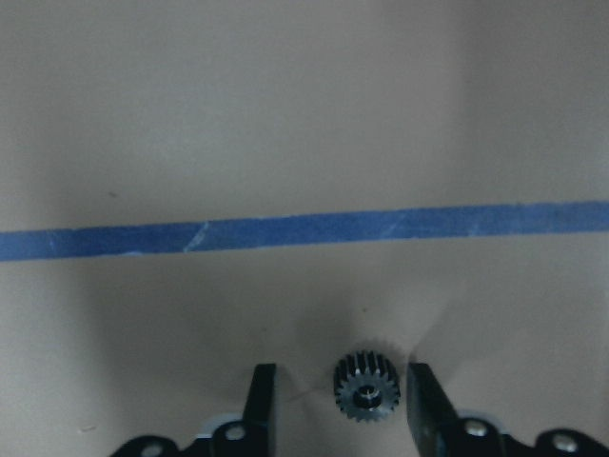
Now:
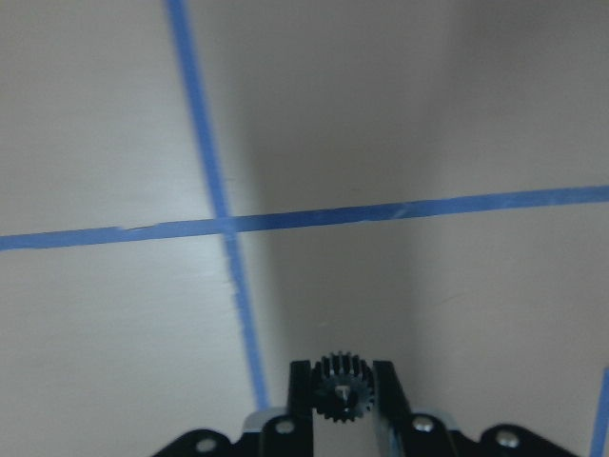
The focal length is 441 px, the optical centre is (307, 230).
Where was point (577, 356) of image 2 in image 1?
out of view
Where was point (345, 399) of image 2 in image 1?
moved
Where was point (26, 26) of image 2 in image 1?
out of view
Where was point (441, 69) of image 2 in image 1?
out of view
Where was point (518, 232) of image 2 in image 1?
[414, 283]
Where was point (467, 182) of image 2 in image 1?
[314, 188]
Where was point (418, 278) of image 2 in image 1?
[244, 357]
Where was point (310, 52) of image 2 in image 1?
out of view
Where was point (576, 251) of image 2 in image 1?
[521, 320]
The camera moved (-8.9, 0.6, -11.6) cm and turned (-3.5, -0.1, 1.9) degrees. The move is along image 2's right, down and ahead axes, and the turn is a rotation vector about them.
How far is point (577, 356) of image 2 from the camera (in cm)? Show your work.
In image 1: out of view, so can't triangulate
Depth by eye ≈ 29.3 cm
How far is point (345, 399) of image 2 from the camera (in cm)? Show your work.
In image 1: it moved, so can't triangulate
Depth by eye ≈ 14.9 cm
